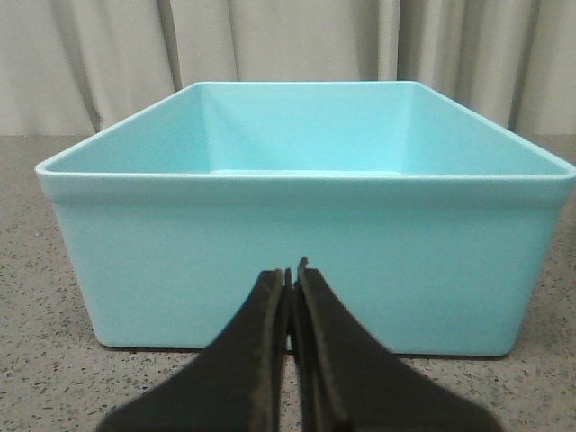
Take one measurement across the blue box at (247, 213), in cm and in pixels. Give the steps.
True span ~ 21.7 cm
Opposite edges: (56, 209), (556, 221)
Span in the image = sqrt((556 - 56)**2 + (221 - 209)**2) = 500 px
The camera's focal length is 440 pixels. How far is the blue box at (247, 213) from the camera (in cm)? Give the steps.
Distance = focal length * true span / span in the image = 440 * 21.7 / 500 = 19.1 cm
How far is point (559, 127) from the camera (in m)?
0.675
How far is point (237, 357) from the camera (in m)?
0.073
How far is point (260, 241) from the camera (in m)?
0.199
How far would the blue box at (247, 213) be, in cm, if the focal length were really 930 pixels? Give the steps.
Distance = focal length * true span / span in the image = 930 * 21.7 / 500 = 40.4 cm
